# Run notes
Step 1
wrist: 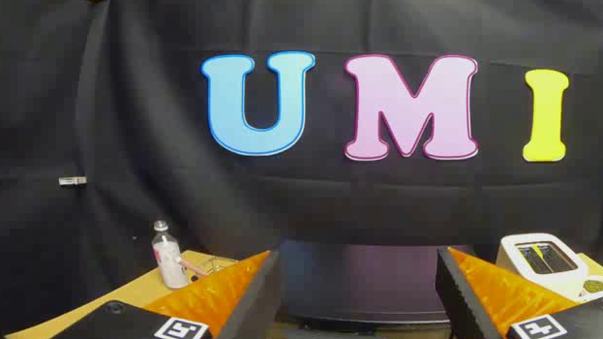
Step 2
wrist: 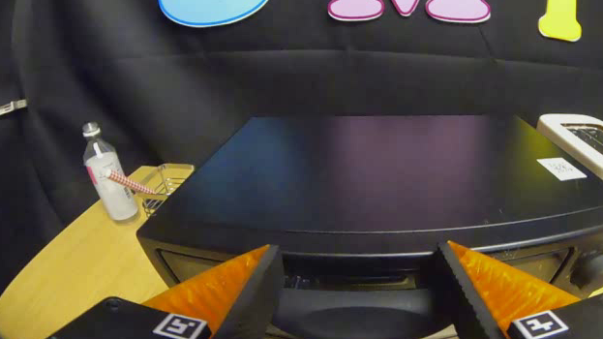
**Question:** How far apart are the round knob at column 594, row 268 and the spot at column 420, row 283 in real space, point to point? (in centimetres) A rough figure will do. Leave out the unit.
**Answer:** 12

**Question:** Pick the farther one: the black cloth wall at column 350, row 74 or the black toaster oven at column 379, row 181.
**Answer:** black cloth wall

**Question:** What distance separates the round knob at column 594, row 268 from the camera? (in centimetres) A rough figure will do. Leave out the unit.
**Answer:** 13

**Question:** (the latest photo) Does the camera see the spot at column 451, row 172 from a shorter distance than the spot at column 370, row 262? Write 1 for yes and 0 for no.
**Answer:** 0

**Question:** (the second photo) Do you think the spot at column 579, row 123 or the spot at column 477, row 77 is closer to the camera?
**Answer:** spot at column 579, row 123

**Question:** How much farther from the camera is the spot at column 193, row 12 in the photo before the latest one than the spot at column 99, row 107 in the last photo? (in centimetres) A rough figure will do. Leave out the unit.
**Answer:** 17

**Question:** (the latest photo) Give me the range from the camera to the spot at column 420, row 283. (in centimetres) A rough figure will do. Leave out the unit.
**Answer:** 15

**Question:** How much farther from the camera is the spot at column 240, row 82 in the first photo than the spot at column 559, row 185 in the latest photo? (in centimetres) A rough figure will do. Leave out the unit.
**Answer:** 66

